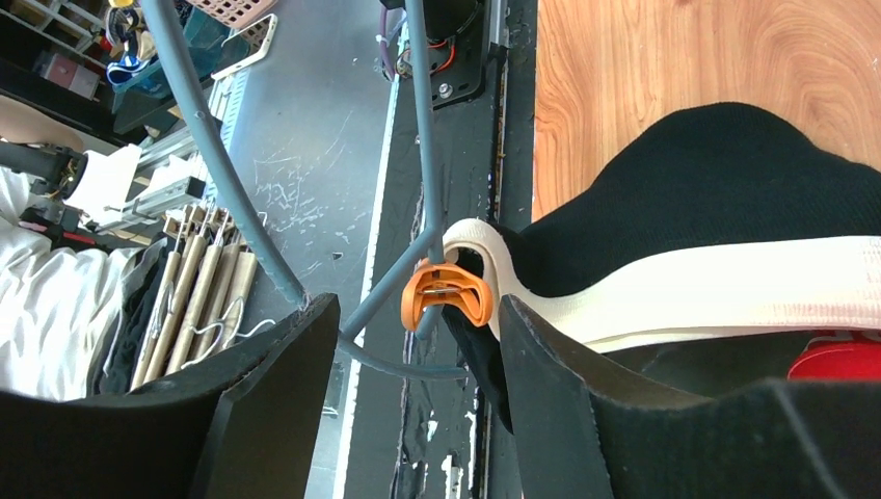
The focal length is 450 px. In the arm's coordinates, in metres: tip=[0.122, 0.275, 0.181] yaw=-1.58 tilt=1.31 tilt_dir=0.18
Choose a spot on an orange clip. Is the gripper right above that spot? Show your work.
Orange clip: pixel (447, 296)
Spot straight below the gripper: (583, 364)
Offset right in the image ≈ -0.010 m
Offset up in the image ≈ 0.013 m
Image right, in the arm's axes = (cos(yaw), sin(yaw)) = (cos(-1.58), sin(-1.58)) = (-0.009, -1.000)
Image up, in the arm's axes = (-sin(yaw), cos(yaw)) = (1.000, -0.009)
Move = offset right × image right + offset up × image up = -0.010 × (-0.009, -1.000) + 0.013 × (1.000, -0.009) = (0.013, 0.010) m
Target = tip + move = (0.122, 0.275) + (0.013, 0.010) = (0.135, 0.285) m
Length of the move = √(0.013² + 0.010²) = 0.016 m
Lined up (within 0.02 m)? 0.016 < 0.02, so yes
